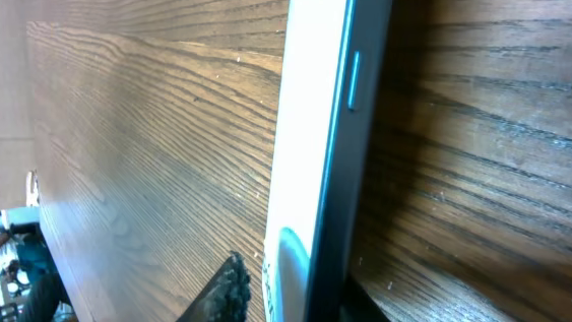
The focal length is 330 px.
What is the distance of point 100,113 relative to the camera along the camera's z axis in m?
0.321

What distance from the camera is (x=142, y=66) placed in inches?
9.33

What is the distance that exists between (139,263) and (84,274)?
0.222 metres

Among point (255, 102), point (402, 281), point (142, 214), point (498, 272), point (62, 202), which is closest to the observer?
point (498, 272)

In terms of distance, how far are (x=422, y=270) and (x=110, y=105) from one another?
0.292 m

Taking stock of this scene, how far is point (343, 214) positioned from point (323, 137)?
0.018 metres

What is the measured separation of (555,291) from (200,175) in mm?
163

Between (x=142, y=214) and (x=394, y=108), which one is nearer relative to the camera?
(x=394, y=108)

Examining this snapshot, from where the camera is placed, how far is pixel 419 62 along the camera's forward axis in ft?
0.312

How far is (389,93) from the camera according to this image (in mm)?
103

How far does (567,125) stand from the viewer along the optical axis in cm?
7.3

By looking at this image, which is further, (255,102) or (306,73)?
(255,102)

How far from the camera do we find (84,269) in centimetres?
43.6

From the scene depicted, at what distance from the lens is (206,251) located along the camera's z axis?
0.196 m

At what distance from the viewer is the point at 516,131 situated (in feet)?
0.263

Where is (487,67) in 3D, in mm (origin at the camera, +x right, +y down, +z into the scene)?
(52, -24, 83)

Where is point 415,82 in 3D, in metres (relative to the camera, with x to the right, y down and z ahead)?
(0.039, -0.023, 0.097)

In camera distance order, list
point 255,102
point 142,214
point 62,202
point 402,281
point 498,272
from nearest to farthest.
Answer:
point 498,272, point 402,281, point 255,102, point 142,214, point 62,202

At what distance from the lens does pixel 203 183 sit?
0.625 ft

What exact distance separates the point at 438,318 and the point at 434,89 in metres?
0.068

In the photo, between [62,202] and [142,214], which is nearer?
[142,214]

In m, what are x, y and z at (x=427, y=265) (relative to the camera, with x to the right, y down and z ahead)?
(0.043, 0.032, 0.100)

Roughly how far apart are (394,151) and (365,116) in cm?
3.8
